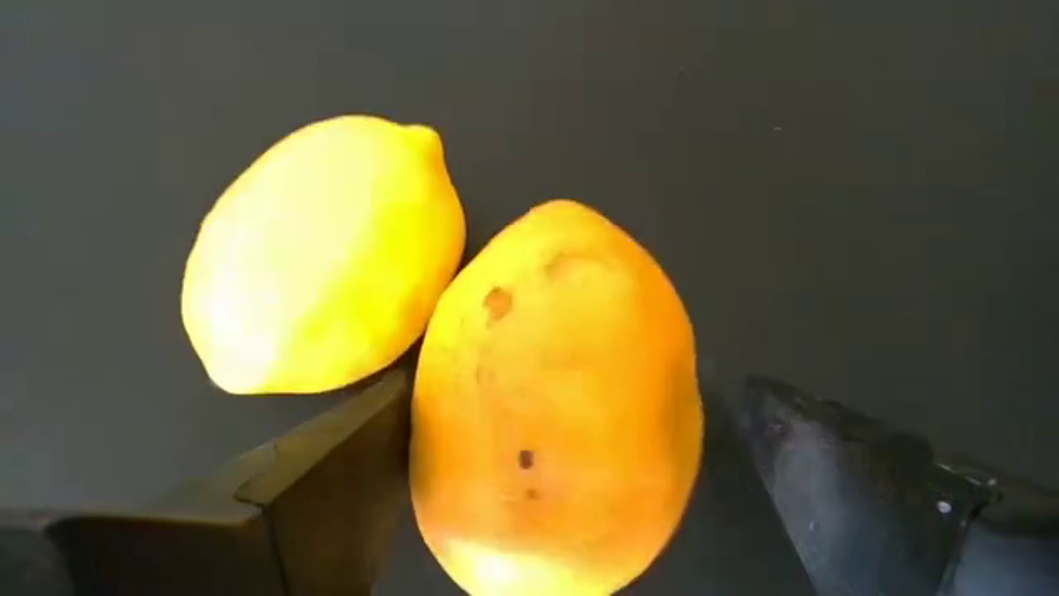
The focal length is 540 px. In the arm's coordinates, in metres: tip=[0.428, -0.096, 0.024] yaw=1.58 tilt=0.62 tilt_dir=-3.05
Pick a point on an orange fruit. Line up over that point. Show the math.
Orange fruit: pixel (555, 398)
Where the gripper would land: (583, 396)
Gap right in the picture ≈ -0.005 m
Gap up in the picture ≈ -0.003 m
Picture right, in the arm's axes = (cos(yaw), sin(yaw)) = (cos(1.58), sin(1.58)) = (-0.009, 1.000)
Picture up, in the arm's axes = (-sin(yaw), cos(yaw)) = (-1.000, -0.009)
Move = gap right * picture right + gap up * picture up = -0.005 * (-0.009, 1.000) + (-0.003) * (-1.000, -0.009) = (0.003, -0.005) m
New position = tip + move = (0.428, -0.096) + (0.003, -0.005) = (0.431, -0.101) m
Distance to move = sqrt(0.003^2 + (-0.005)^2) = 0.006 m
Already lined up (within 0.02 m)? 0.006 < 0.02, so yes
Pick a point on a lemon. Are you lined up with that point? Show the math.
Lemon: pixel (323, 249)
Where the gripper would land: (583, 396)
Gap right in the picture ≈ -0.049 m
Gap up in the picture ≈ 0.025 m
Picture right, in the arm's axes = (cos(yaw), sin(yaw)) = (cos(1.58), sin(1.58)) = (-0.009, 1.000)
Picture up, in the arm's axes = (-sin(yaw), cos(yaw)) = (-1.000, -0.009)
Move = gap right * picture right + gap up * picture up = -0.049 * (-0.009, 1.000) + 0.025 * (-1.000, -0.009) = (-0.025, -0.049) m
New position = tip + move = (0.428, -0.096) + (-0.025, -0.049) = (0.403, -0.145) m
Distance to move = sqrt((-0.025)^2 + (-0.049)^2) = 0.055 m
Lined up (within 0.02 m)? 0.055 >= 0.02, so no
